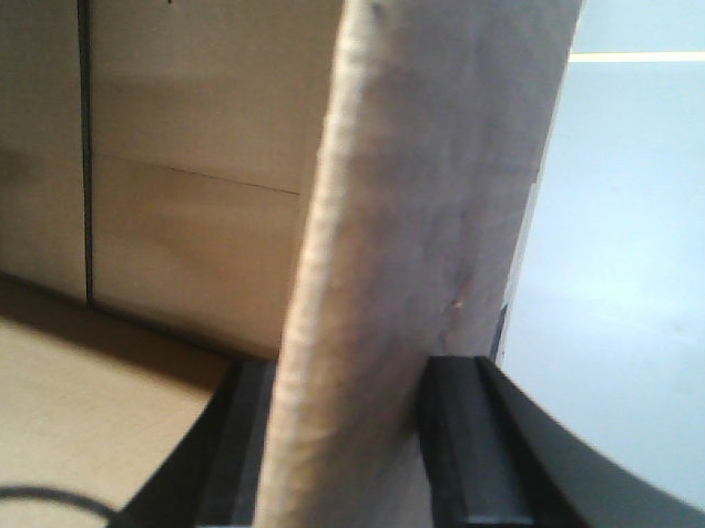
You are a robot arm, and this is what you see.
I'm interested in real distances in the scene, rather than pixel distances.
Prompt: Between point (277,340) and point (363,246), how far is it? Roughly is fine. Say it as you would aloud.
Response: Twelve inches

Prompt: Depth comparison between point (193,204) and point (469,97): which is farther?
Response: Point (193,204)

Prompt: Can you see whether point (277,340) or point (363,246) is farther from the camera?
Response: Point (277,340)

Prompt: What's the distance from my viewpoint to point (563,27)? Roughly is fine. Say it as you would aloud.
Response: Six inches

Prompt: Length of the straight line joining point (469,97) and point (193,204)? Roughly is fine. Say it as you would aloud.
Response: Twelve inches

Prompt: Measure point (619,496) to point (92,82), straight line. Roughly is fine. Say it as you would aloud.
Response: Sixteen inches

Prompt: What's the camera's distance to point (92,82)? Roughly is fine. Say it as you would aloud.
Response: Fourteen inches

